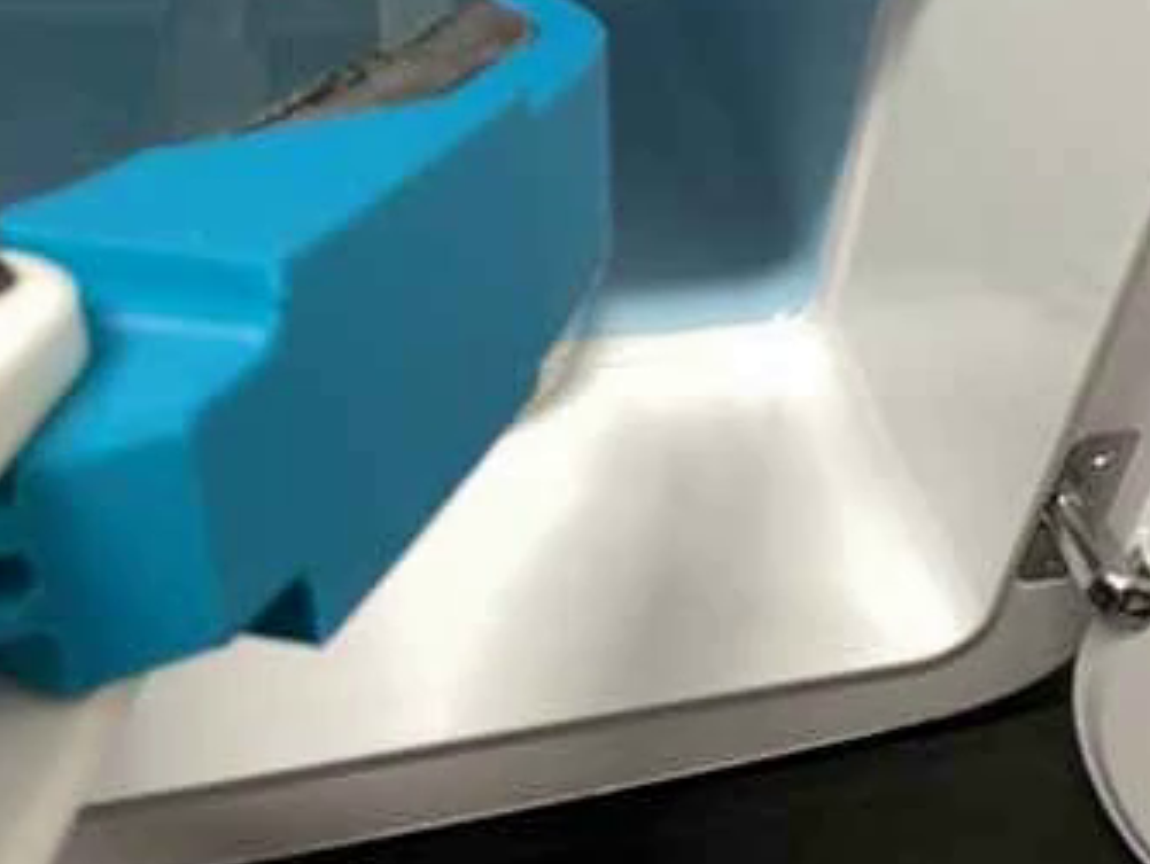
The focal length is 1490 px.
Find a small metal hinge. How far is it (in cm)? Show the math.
Pixel: (1072, 542)
Endpoints: (1066, 456), (1107, 616)
Size in pixels = sqrt((1107 - 1066)**2 + (616 - 456)**2) = 165 px
Real size ~ 2.4 cm
Depth = focal length * real size / size in pixels = 1490 * 2.4 / 165 = 21.7 cm
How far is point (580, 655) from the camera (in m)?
0.237
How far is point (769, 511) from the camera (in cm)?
26.3
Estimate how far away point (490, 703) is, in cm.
22.9
